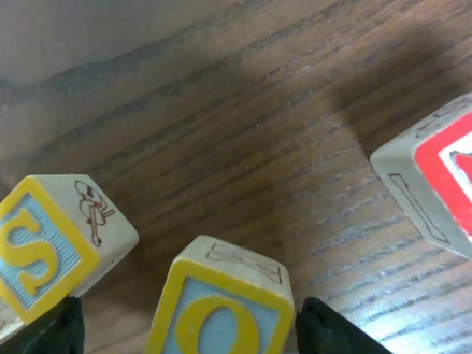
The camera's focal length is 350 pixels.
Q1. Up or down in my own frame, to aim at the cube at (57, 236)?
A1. Up

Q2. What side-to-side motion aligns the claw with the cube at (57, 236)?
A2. Left: 3.2cm

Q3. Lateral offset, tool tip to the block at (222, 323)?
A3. Right: 0.9cm

